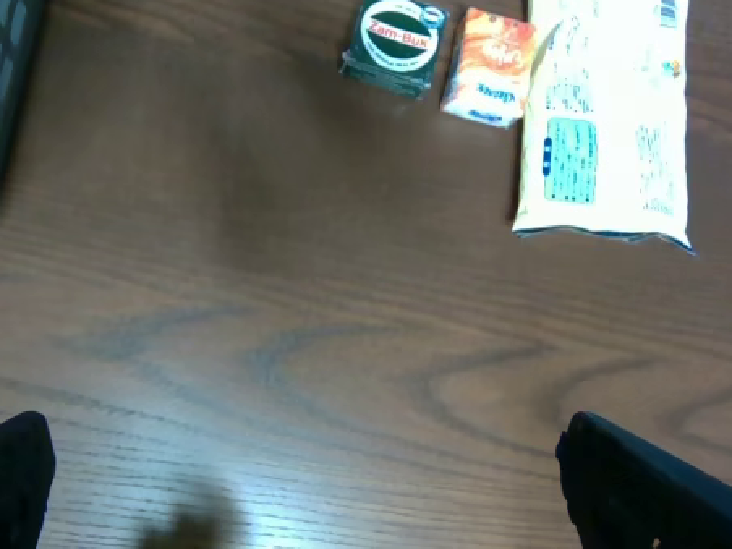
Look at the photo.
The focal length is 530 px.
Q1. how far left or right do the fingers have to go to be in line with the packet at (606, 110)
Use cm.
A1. right by 21.2 cm

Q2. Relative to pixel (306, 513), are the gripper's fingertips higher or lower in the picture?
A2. higher

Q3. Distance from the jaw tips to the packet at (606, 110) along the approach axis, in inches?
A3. 11.9 in

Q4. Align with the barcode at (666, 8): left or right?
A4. right

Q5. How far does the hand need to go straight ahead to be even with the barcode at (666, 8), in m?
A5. 0.349 m

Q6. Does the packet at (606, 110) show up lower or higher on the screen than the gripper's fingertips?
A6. higher

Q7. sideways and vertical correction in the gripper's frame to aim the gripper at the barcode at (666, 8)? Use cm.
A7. right by 26.4 cm, then up by 6.9 cm

